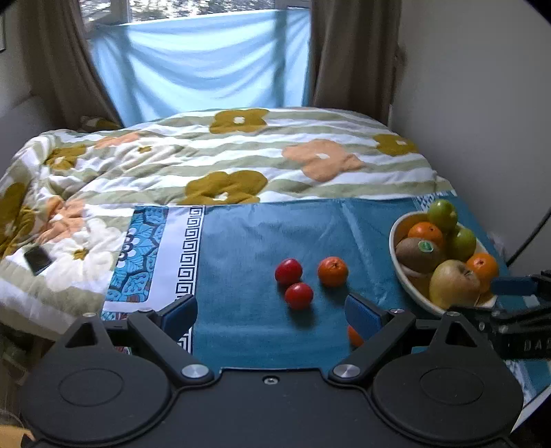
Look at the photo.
> Which of point (125,387) or point (286,31) is the shorter distance from the camera?
point (125,387)
> quick q: point (143,146) under 50 centimeters from the cam? (yes/no)
no
> Is point (177,95) or is point (222,414) the farther one from the camera?
point (177,95)
> Estimate the camera's range to point (139,113).
~133.6 centimeters
